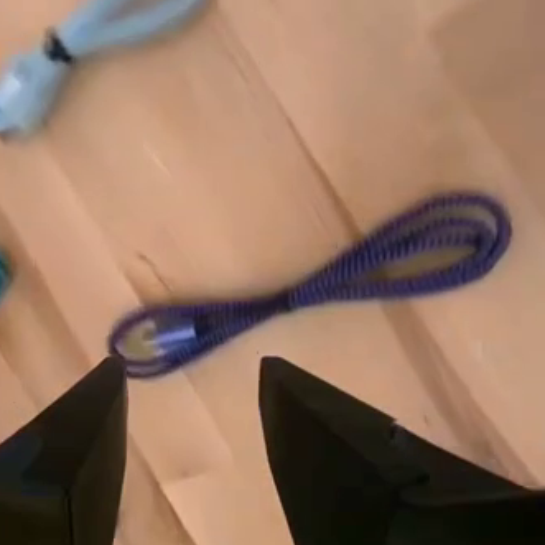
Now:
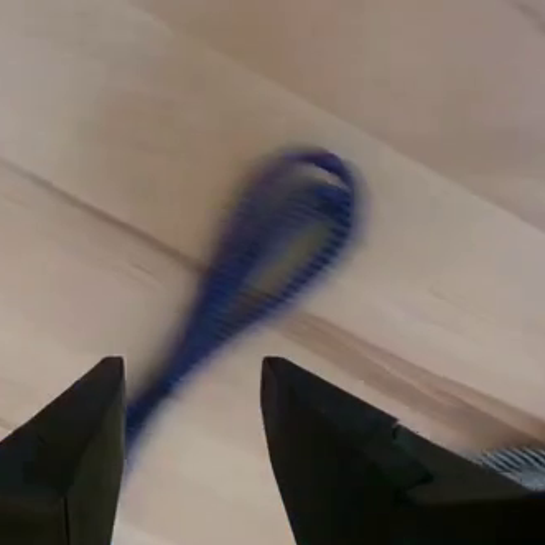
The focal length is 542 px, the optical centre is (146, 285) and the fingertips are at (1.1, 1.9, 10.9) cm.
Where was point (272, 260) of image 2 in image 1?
[411, 257]
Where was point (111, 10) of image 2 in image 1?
[411, 31]
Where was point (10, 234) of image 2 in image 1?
[244, 144]
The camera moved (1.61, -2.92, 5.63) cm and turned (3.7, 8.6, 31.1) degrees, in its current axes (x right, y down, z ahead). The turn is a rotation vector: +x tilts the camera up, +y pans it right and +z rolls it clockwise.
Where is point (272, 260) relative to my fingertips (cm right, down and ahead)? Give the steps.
In image 1: (411, 257)
Lens distortion: small
With the camera's turn undone = (411, 257) rotated by (-3.7, -8.6, -31.1) degrees = (279, 187)
Shift in y = 187 − 260 = -73 px
Pixels from centre = 187 − 285 = -98 px
Depth = (focal length × move down − pixels from centre × move ahead) / shift = (542 × (-2.92) − (-98) × 5.63) / (-73) = (-1582.64 − (-551.74)) / (-73) = -1030.9 / (-73) = 14.1 cm
Right of the camera = (x − centre x) × depth / focal length = (272 − 146) × 14.1 / 542 = 3.3 cm
Down from the camera = (y − centre y) × depth / focal length = (260 − 285) × 14.1 / 542 = -0.7 cm
From the fingertips = (right, down, depth) − fingertips = (3.3, -0.7, 14.1) − (1.1, 1.9, 10.9) = (2.2, -2.6, 3.2) cm
Would closing now pinch that exact spot? no
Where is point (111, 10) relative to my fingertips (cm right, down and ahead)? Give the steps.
In image 1: (411, 31)
Lens distortion: small
With the camera's turn undone = (411, 31) rotated by (-3.7, -8.6, -31.1) degrees = (169, 8)
Shift in x = 169 − 111 = 58 px
Pixels from centre = 169 − 146 = 23 px
Depth = (focal length × move right − pixels from centre × move ahead) / shift = (542 × 1.61 − 23 × 5.63) / 58 = (872.62 − 129.49) / 58 = 743.13 / 58 = 12.8 cm
Right of the camera = (x − centre x) × depth / focal length = (111 − 146) × 12.8 / 542 = -0.8 cm
Down from the camera = (y − centre y) × depth / focal length = (10 − 285) × 12.8 / 542 = -6.5 cm
From the fingertips = (right, down, depth) − fingertips = (-0.8, -6.5, 12.8) − (1.1, 1.9, 10.9) = (-1.9, -8.4, 1.9) cm
Would closing now pinch that exact spot? no
